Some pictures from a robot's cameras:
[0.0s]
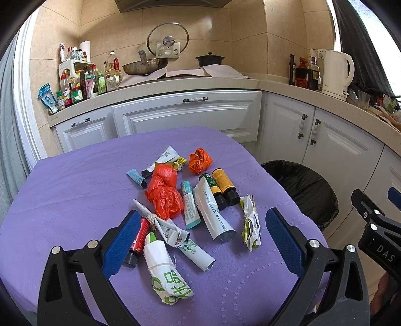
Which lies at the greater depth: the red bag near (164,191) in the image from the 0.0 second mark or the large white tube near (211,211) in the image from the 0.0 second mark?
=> red bag
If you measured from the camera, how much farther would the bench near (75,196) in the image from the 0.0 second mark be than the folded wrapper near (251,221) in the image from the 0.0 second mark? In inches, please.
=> 2.5
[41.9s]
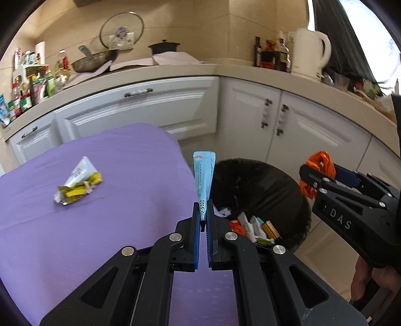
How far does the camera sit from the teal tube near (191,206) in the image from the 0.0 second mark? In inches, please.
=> 8.6
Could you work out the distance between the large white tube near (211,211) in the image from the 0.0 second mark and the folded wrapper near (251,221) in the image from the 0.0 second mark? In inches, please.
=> 2.1
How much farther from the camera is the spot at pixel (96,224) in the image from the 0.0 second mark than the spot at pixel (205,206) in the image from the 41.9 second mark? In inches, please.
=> 3.0
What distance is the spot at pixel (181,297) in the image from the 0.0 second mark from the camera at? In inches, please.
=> 4.2
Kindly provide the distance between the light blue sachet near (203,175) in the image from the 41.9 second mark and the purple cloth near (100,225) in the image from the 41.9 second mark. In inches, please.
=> 5.9
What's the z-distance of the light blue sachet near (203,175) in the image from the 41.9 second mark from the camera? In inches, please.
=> 5.7
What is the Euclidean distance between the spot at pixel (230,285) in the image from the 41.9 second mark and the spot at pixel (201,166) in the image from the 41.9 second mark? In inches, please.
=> 4.7
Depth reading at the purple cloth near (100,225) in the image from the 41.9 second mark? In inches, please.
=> 6.1
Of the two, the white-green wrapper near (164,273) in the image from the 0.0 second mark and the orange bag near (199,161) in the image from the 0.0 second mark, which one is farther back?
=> orange bag
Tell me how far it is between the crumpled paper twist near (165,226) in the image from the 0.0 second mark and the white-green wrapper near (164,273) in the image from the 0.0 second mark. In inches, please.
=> 2.7
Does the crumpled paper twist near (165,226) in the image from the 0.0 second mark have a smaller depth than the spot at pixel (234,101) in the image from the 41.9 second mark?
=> Yes
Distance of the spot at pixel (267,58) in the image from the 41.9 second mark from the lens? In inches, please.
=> 29.1
